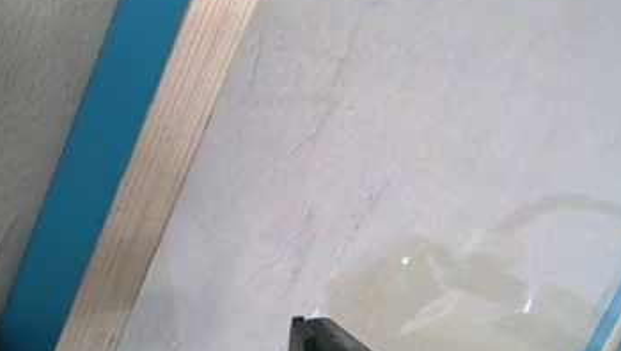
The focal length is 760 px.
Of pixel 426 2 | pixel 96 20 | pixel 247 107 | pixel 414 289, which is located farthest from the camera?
pixel 414 289

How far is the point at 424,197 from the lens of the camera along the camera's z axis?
23.5cm

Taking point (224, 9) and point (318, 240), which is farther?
point (318, 240)

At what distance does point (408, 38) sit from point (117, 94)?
90 millimetres

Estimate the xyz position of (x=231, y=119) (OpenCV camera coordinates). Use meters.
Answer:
(-0.018, -0.012, 0.167)

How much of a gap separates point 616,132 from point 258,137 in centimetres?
18.6

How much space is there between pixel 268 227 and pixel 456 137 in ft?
0.237

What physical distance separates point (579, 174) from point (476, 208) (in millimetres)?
64

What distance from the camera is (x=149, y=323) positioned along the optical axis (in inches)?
6.83

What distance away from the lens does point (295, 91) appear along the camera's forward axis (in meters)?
0.178

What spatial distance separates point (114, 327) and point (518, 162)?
0.537 ft

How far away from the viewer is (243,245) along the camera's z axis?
0.610 feet

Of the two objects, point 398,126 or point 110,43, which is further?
point 398,126

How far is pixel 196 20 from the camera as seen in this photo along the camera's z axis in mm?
133

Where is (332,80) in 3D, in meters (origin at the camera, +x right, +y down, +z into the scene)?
(0.004, -0.022, 0.186)

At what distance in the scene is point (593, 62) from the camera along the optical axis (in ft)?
0.906

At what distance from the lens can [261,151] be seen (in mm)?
178

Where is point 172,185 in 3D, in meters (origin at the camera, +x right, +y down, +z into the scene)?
(-0.027, 0.002, 0.145)

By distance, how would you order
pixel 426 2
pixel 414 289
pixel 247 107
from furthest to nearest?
pixel 414 289
pixel 426 2
pixel 247 107

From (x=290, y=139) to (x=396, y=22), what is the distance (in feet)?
0.132

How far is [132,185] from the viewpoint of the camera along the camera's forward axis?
0.136 m

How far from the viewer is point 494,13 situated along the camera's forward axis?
0.730 feet

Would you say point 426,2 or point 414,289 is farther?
point 414,289
